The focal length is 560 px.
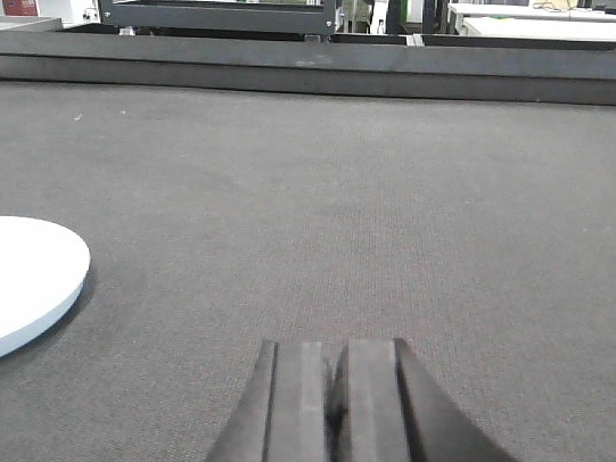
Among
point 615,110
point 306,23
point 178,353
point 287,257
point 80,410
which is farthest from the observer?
point 306,23

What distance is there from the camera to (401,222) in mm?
511

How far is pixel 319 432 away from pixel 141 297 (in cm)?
33.3

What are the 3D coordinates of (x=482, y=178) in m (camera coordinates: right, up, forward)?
(0.192, 0.059, 0.615)

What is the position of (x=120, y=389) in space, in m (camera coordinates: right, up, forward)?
(-0.102, -0.087, 0.314)

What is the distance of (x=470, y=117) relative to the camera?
835mm

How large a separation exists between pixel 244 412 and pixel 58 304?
302 millimetres

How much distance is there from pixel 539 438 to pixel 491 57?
2.426ft

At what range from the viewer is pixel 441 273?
43.2 centimetres

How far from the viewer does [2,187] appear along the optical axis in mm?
564

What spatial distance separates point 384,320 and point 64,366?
19.6cm

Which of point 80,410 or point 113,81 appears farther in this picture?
point 113,81

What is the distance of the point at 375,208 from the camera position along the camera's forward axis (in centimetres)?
53.9

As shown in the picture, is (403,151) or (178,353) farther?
(403,151)

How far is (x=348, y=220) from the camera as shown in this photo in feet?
1.691

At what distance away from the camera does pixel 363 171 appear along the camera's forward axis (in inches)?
24.82

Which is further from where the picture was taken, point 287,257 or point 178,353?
point 287,257

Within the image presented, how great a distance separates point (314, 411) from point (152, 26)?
1778 millimetres

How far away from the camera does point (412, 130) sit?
0.774 meters

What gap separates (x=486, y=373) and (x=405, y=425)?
26.2 cm

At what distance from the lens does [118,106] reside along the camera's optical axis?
0.849 m

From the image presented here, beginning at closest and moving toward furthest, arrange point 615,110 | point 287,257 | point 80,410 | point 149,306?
point 80,410, point 149,306, point 287,257, point 615,110

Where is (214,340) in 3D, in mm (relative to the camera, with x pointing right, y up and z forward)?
(-58, -68, 354)
